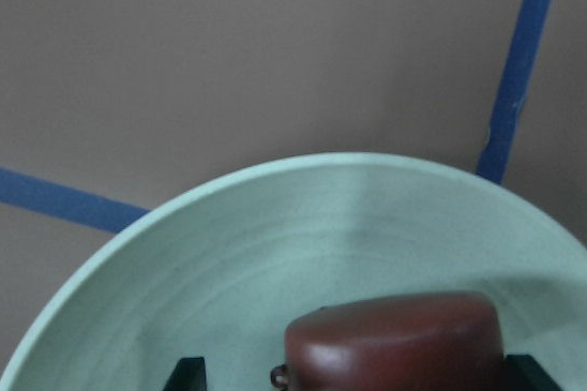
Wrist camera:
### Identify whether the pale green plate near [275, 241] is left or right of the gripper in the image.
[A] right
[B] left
[B] left

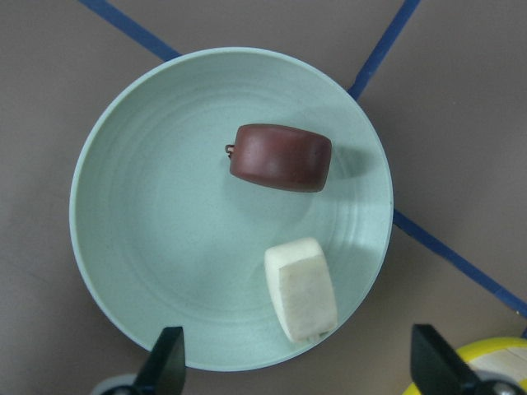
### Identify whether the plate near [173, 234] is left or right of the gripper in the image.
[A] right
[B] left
[B] left

